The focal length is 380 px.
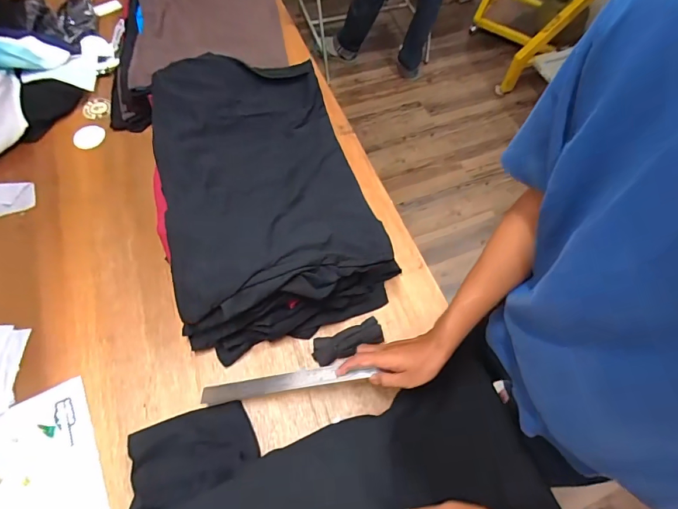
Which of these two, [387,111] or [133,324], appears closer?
[133,324]

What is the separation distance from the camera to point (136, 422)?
64.7cm

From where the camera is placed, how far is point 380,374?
0.566 meters

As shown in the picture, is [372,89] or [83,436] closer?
[83,436]

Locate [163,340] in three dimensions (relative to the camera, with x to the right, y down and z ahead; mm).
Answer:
(-310, 154, 704)

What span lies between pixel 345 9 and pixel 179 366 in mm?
2505

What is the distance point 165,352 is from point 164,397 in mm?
76

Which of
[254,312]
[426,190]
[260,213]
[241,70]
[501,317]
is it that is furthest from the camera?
[426,190]

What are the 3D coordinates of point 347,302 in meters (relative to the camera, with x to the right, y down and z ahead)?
(0.017, 0.087, 0.691)

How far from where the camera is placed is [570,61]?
0.287 meters

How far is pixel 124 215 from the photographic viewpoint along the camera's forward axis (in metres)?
0.855

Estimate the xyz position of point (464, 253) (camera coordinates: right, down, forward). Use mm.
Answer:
(554, -3, 1632)

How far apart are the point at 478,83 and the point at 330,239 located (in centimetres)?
206.4

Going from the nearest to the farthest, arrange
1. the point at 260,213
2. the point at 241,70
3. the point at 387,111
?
1. the point at 260,213
2. the point at 241,70
3. the point at 387,111

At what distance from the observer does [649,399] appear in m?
0.301

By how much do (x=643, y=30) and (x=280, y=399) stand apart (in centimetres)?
65.7

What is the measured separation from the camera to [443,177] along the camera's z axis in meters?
1.879

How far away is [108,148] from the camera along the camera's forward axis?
90.0 cm

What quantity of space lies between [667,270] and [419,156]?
1771mm

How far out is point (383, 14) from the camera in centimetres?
235.3

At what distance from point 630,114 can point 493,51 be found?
2630 mm

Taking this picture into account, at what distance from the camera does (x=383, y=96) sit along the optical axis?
211.5 cm

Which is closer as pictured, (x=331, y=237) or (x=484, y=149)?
(x=331, y=237)
